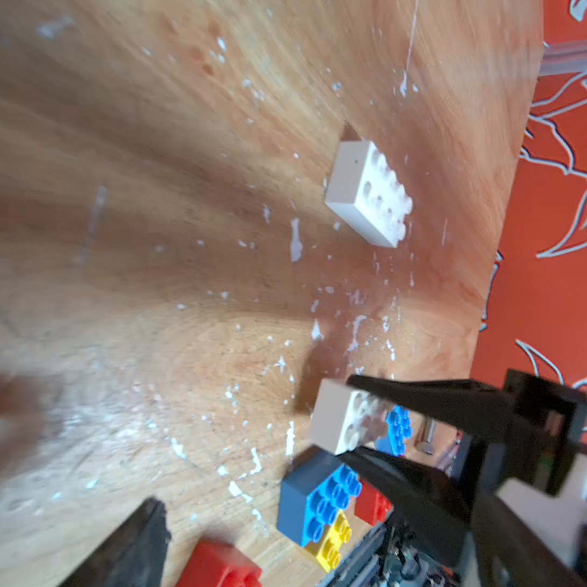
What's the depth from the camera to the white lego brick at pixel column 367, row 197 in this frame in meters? 0.181 metres
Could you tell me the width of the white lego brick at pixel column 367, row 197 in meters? 0.035 metres
